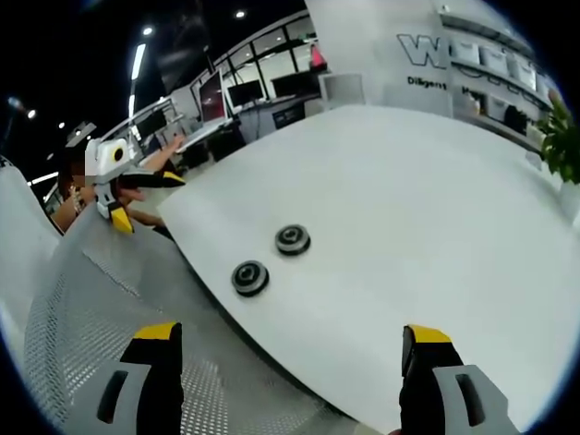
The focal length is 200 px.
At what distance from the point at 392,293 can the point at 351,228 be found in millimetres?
106

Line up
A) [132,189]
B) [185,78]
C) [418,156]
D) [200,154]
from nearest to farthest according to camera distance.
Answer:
[132,189] < [418,156] < [200,154] < [185,78]

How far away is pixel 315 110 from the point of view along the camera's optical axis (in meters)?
1.970

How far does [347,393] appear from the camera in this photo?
105mm

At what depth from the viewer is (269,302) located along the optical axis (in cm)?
19.6

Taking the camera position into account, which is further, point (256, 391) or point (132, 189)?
point (132, 189)

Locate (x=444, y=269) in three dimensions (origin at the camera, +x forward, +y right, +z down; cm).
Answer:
(16.5, 17.6, 5.6)

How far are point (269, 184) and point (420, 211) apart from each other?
29.0cm

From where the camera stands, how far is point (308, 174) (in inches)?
15.55

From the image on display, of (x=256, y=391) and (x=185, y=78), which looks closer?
(x=256, y=391)

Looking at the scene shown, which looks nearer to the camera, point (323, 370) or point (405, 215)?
point (323, 370)

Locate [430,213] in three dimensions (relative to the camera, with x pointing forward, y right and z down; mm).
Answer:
(233, 207, -9)

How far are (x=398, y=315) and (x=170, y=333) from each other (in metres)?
0.187

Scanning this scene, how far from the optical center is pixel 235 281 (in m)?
0.206

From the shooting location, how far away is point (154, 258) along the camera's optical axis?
0.281 meters

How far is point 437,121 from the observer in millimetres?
600

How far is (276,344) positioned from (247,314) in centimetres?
4.9

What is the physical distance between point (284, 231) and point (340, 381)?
185 millimetres

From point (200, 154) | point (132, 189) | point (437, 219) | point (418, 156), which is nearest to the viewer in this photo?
point (437, 219)

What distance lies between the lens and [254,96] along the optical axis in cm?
235.4

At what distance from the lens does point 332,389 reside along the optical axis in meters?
0.112

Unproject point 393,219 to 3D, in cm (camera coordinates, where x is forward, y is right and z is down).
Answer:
(24.4, 14.4, 0.1)

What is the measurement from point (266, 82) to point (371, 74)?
8.147 feet
